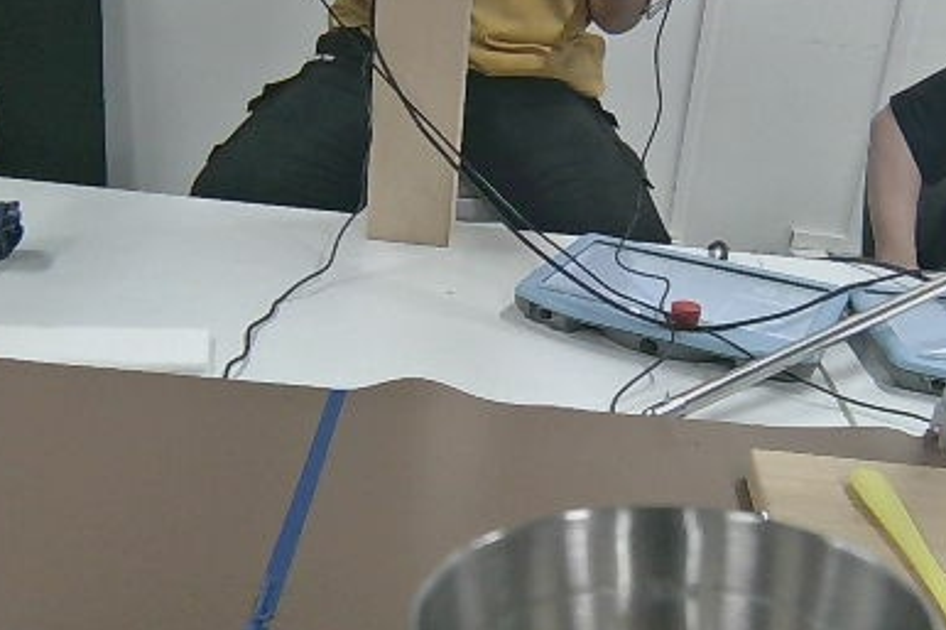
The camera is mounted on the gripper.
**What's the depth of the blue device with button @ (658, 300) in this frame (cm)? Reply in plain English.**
That's 109.8 cm.

